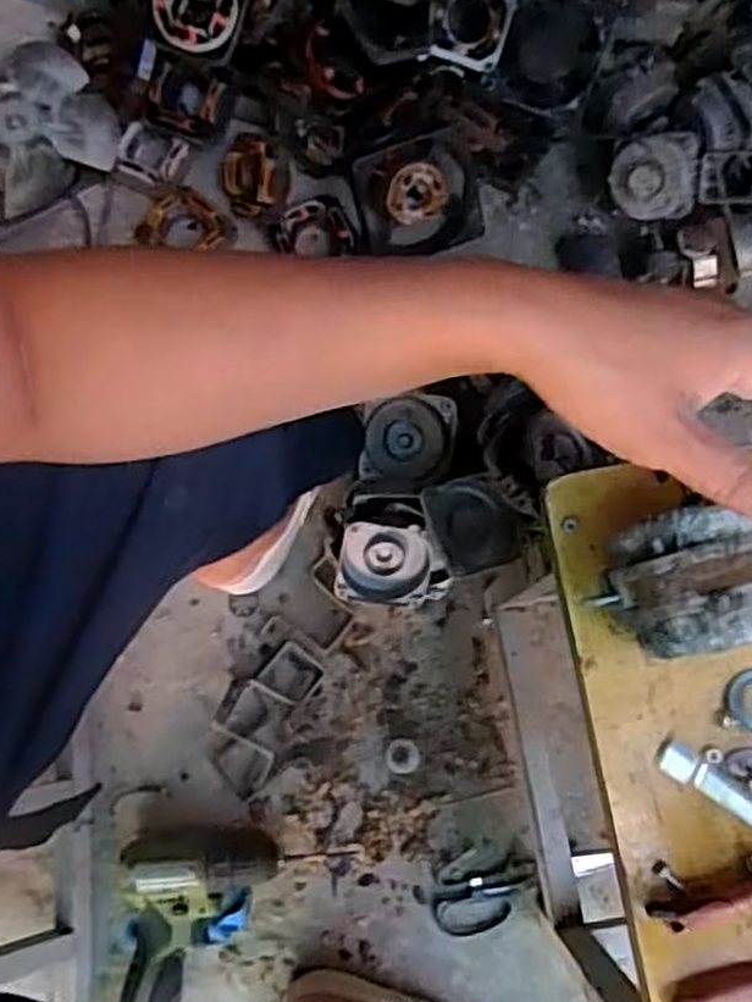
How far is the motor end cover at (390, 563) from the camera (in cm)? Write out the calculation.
Edge pixels: (334, 563), (434, 563)
Physical size: about 9.0 cm
Size in the image = 434 - 334 = 100 px
Focal length: about 880 px
Distance from the camera = focal length * physical size / size in the image = 880 * 9.0 / 100 = 79.2 cm
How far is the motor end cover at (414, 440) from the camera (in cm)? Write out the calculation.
Edge pixels: (363, 441), (456, 441)
Physical size: about 8.5 cm
Size in the image = 456 - 363 = 93 px
Distance from the camera = focal length * physical size / size in the image = 880 * 8.5 / 93 = 80.4 cm
